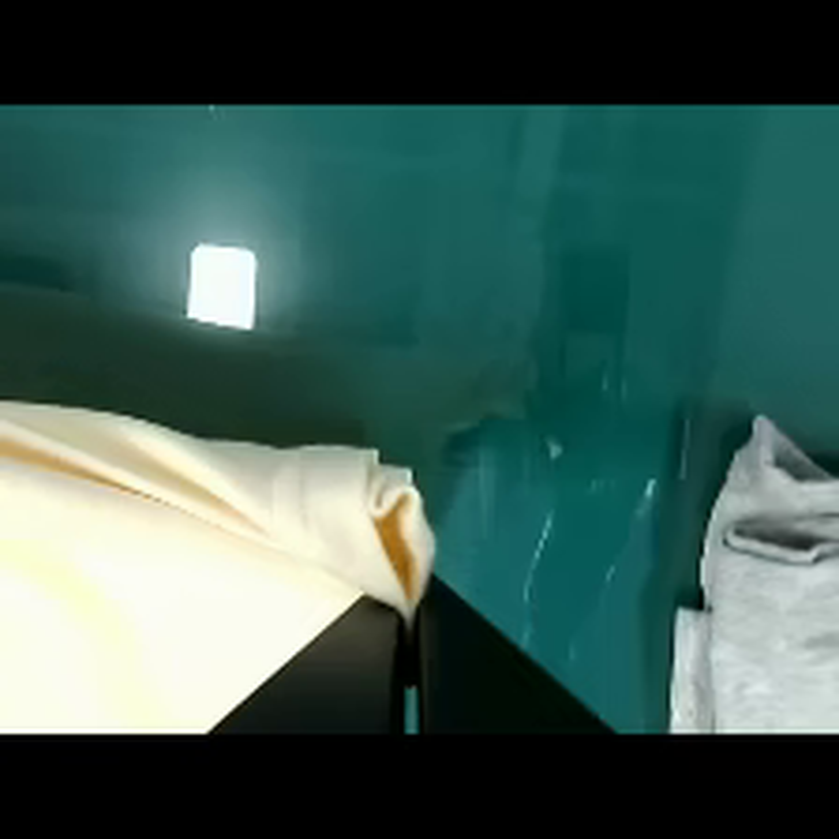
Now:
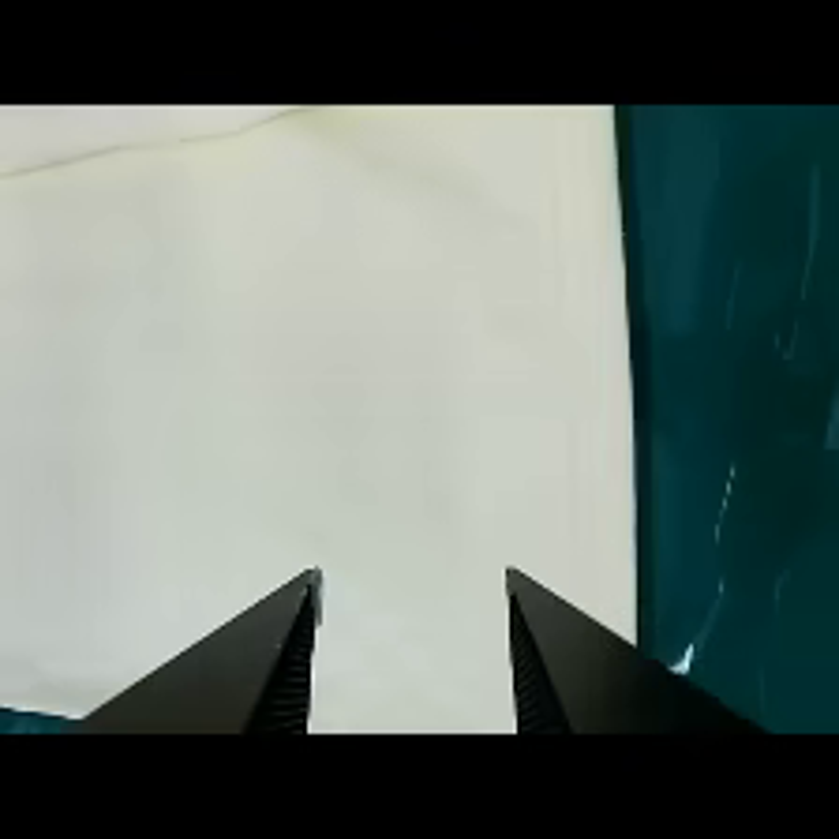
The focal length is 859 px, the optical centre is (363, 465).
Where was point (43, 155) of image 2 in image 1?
out of view
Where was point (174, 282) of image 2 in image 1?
out of view
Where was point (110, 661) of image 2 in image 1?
out of view
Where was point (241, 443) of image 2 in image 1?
out of view
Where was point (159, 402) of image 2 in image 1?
out of view
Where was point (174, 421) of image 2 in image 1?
out of view
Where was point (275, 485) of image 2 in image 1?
out of view
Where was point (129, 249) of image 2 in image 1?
out of view
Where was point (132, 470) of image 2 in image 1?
out of view
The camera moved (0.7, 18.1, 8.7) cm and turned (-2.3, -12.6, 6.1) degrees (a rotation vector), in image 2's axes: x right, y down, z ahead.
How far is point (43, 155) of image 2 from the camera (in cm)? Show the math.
Match in image 1: out of view, so can't triangulate
Depth by eye ≈ 30.2 cm
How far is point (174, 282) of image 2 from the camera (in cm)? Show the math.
Match in image 1: out of view, so can't triangulate
Depth by eye ≈ 29.9 cm
